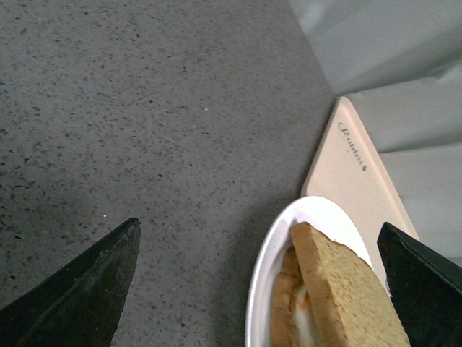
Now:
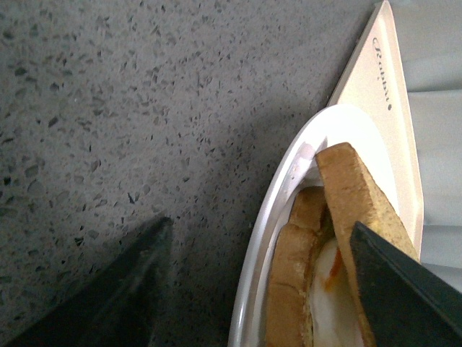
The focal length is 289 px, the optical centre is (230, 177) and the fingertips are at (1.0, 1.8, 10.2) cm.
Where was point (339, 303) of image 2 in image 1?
[310, 317]
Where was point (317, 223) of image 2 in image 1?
[296, 269]
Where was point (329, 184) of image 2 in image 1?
[297, 247]
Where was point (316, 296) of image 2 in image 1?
[297, 313]
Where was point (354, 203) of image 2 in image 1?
[309, 257]
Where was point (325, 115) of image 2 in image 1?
[294, 204]
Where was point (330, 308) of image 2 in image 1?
[305, 319]
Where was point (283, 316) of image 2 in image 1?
[279, 327]
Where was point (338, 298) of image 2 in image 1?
[309, 314]
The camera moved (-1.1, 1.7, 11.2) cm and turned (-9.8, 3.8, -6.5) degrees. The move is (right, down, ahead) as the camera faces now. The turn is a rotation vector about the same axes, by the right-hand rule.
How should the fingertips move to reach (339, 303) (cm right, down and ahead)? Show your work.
Same point in image 1: (310, 317)
Lens distortion: small
With the camera's turn undone = (310, 317) rotated by (9.8, -3.8, 6.5) degrees = (273, 265)
Disparity in x = 273 - 339 = -66 px
Pixels from centre = 273 - 230 = 43 px
Depth = (focal length * move right - pixels from centre * move ahead) / disparity = (289 * (-1.1) - 43 * 11.2) / (-66) = (-317.9 - 481.6) / (-66) = -799.5 / (-66) = 12.1 cm
Right of the camera = (x - centre x) * depth / focal length = (339 - 230) * 12.1 / 289 = 4.6 cm
Down from the camera = (y - centre y) * depth / focal length = (303 - 177) * 12.1 / 289 = 5.3 cm
From the fingertips = (right, down, depth) - fingertips = (4.6, 5.3, 12.1) - (1.0, 1.8, 10.2) = (3.6, 3.5, 1.9) cm
Between the fingers? no
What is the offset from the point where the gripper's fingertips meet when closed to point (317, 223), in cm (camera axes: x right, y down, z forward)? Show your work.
Same point in image 1: (296, 269)
Lens distortion: small
With the camera's turn undone = (296, 269) rotated by (9.8, -3.8, 6.5) degrees = (266, 222)
Disparity in x = 266 - 317 = -51 px
Pixels from centre = 266 - 230 = 36 px
Depth = (focal length * move right - pixels from centre * move ahead) / disparity = (289 * (-1.1) - 36 * 11.2) / (-51) = (-317.9 - 403.2) / (-51) = -721.1 / (-51) = 14.1 cm
Right of the camera = (x - centre x) * depth / focal length = (317 - 230) * 14.1 / 289 = 4.2 cm
Down from the camera = (y - centre y) * depth / focal length = (223 - 177) * 14.1 / 289 = 2.2 cm
From the fingertips = (right, down, depth) - fingertips = (4.2, 2.2, 14.1) - (1.0, 1.8, 10.2) = (3.2, 0.4, 3.9) cm
Between the fingers? no
